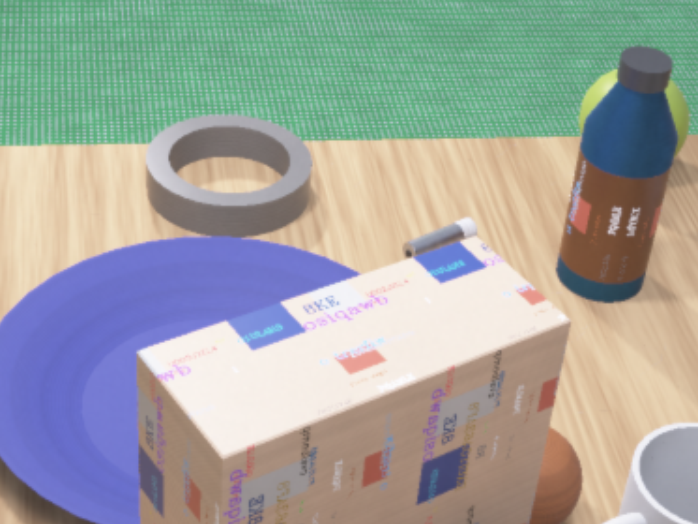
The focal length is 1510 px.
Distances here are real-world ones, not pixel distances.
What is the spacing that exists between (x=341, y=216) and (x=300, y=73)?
170.3 centimetres

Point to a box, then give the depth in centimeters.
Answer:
(332, 496), 55.5 centimeters

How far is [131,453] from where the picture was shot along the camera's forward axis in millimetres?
777

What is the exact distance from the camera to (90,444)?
30.70 inches

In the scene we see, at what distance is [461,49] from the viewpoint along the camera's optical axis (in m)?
2.752

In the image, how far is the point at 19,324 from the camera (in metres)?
0.823

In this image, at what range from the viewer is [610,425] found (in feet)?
2.700

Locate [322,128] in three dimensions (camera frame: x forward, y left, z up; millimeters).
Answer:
(2504, 43, 221)

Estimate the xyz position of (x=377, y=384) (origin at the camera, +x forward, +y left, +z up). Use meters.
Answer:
(0.541, -0.010, -0.044)

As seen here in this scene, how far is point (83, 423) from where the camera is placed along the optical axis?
792 millimetres

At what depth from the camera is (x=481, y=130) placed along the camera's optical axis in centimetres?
253.8

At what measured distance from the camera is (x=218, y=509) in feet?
1.722
